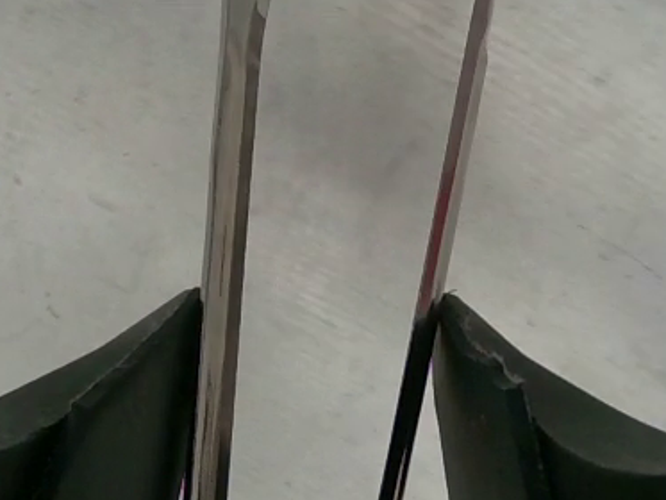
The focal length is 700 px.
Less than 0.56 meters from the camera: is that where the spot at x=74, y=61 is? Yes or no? Yes.
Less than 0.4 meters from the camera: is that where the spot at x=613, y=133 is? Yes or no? Yes.
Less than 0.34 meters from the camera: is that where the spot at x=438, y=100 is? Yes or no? Yes.
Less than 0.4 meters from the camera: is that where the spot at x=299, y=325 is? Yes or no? Yes.
